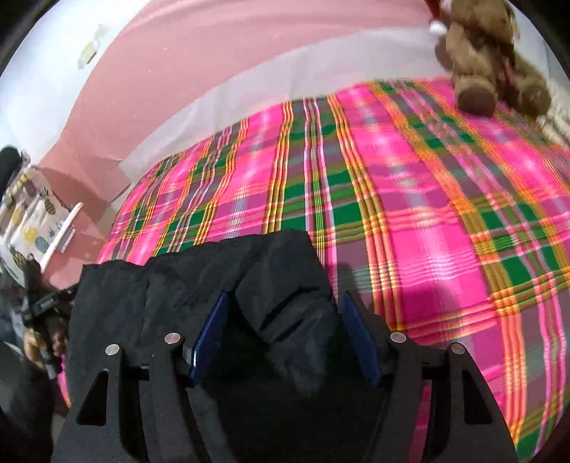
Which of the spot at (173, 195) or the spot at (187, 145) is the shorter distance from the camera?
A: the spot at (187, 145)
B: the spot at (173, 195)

B

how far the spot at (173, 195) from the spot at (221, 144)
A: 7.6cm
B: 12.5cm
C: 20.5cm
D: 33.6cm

C

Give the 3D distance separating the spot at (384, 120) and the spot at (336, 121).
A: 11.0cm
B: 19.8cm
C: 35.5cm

A

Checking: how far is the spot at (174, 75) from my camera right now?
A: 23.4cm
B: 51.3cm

B

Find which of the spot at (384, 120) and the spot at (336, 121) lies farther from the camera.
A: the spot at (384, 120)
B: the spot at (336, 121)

B

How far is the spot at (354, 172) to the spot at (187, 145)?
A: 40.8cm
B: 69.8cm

B

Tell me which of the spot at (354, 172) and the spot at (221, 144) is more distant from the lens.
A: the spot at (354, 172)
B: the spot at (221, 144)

B

